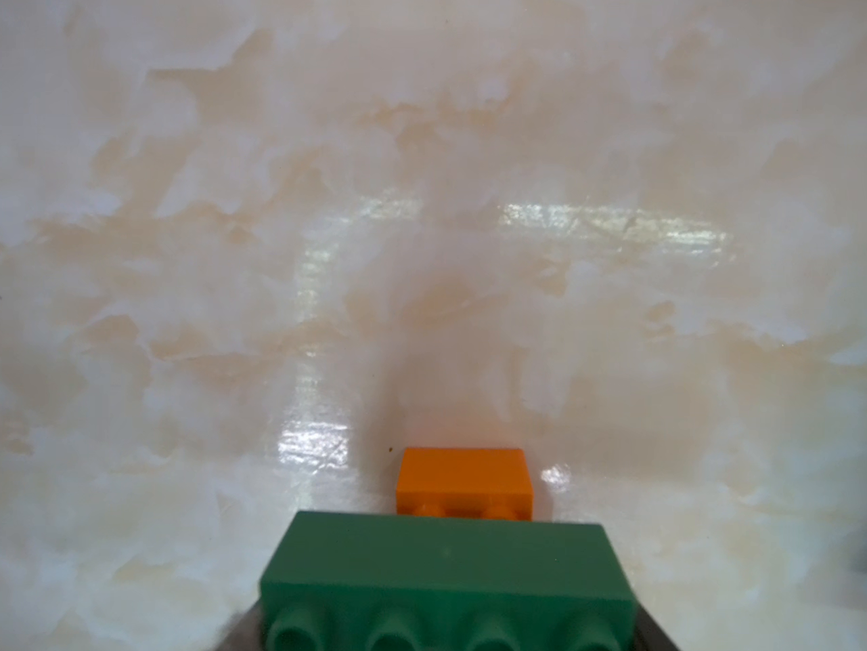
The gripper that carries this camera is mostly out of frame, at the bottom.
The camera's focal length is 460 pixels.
* **tool tip to the small orange lego brick @ 459,482 along axis:** 2 cm
* **end effector tip to the green brick @ 442,626 distance:** 3 cm
